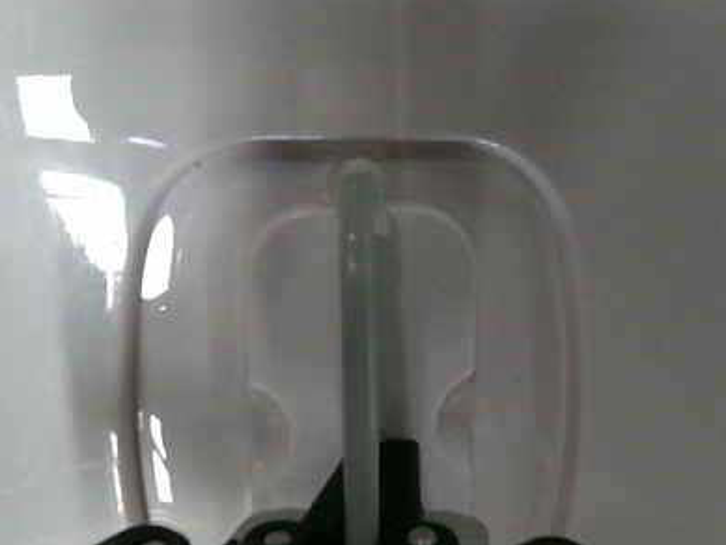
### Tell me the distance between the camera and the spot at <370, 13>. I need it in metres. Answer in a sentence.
I'd say 0.145 meters.

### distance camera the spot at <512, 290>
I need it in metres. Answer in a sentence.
It's about 0.155 meters away.

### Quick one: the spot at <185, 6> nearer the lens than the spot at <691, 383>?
Yes

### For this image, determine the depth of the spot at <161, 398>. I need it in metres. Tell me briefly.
Maybe 0.155 meters.

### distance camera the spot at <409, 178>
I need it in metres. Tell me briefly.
Roughly 0.148 meters from the viewpoint.

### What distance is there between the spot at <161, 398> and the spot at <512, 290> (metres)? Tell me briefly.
approx 0.077 meters

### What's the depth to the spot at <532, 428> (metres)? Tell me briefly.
0.162 meters or so.

